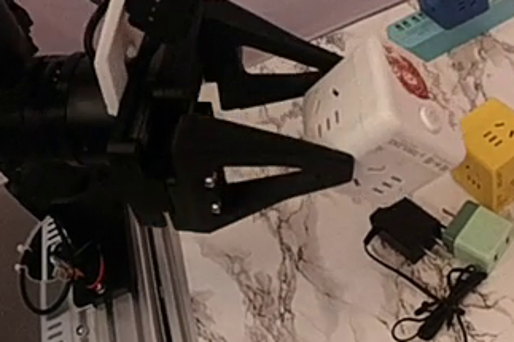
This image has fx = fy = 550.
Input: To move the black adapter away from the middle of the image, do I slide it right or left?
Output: Right.
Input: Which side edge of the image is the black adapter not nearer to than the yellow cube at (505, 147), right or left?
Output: Right.
